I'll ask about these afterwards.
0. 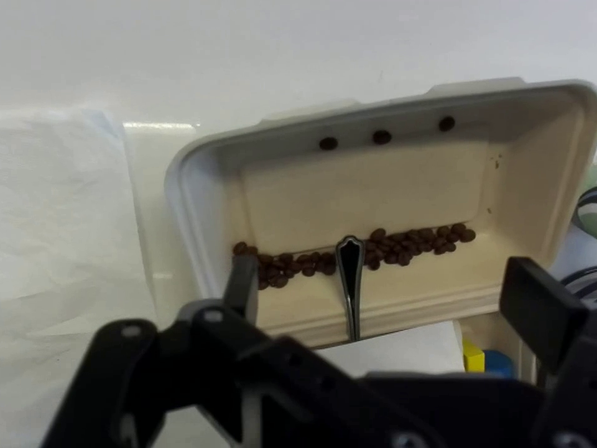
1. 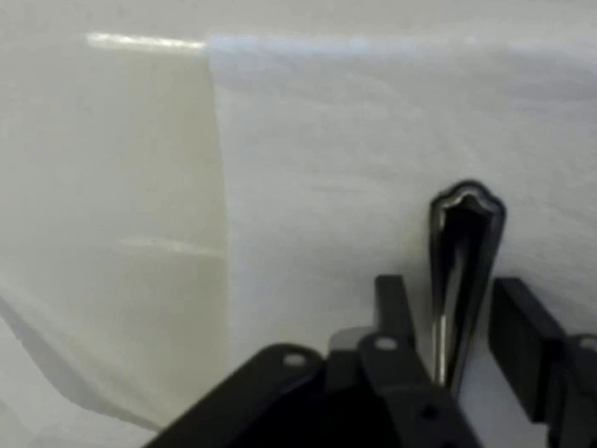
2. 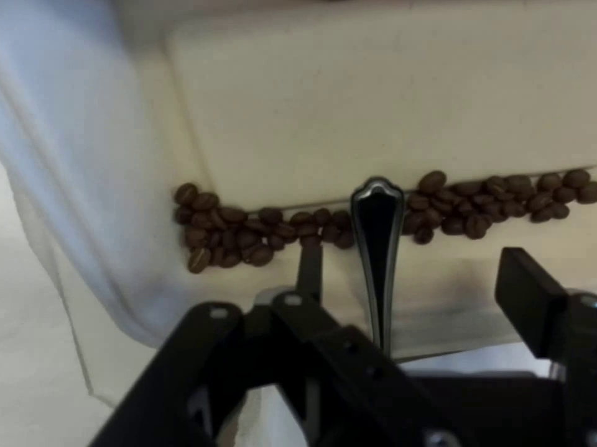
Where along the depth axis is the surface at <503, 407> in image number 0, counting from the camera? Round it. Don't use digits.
Nine centimetres
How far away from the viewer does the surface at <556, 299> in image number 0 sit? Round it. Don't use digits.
Thirteen centimetres
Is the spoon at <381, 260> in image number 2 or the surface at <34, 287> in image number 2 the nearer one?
The spoon at <381, 260> in image number 2
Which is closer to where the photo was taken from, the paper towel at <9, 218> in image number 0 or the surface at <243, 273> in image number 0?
The surface at <243, 273> in image number 0
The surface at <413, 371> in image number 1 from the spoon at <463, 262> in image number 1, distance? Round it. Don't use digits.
Five centimetres
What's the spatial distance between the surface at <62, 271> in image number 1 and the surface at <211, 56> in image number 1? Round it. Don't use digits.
Nine centimetres
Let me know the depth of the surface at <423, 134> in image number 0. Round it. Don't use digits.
Twenty-nine centimetres
